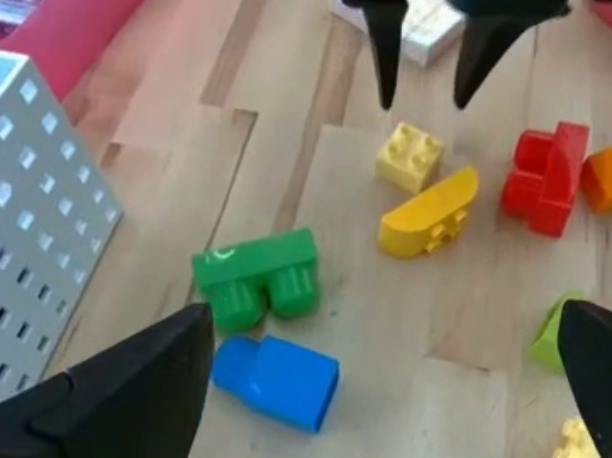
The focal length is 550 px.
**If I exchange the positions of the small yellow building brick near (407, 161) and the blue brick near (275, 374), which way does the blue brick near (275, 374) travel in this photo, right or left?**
right

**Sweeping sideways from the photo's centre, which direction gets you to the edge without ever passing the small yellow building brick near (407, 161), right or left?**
left

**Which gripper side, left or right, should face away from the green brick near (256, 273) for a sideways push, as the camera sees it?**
right

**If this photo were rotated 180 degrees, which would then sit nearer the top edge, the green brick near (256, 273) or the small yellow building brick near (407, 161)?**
the green brick

